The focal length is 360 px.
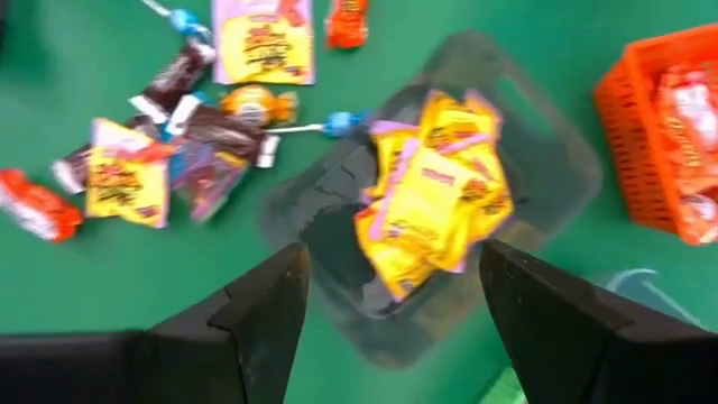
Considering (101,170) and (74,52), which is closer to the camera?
(101,170)

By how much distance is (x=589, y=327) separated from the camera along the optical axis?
0.065 m

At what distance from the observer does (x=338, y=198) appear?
0.302 m

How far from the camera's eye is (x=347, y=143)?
30.5 centimetres

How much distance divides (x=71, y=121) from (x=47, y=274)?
0.407ft

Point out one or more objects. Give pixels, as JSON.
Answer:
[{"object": "clear bin", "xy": [337, 225]}]

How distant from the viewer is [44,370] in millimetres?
34

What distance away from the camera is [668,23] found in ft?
1.089

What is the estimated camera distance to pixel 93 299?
0.940 feet

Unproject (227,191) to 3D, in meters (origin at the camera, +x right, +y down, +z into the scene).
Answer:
(-0.101, -0.007, 0.282)

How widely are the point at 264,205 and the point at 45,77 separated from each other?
0.209 meters

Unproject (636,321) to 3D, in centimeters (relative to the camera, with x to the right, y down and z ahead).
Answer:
(4.9, 2.1, 6.3)

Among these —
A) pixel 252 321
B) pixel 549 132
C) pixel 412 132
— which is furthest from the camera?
pixel 412 132

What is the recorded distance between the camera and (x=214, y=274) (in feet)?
0.962

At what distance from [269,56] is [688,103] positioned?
1.098 ft

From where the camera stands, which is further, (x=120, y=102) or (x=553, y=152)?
(x=120, y=102)

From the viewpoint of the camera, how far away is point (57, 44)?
301 millimetres

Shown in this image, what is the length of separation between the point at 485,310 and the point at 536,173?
0.389 ft
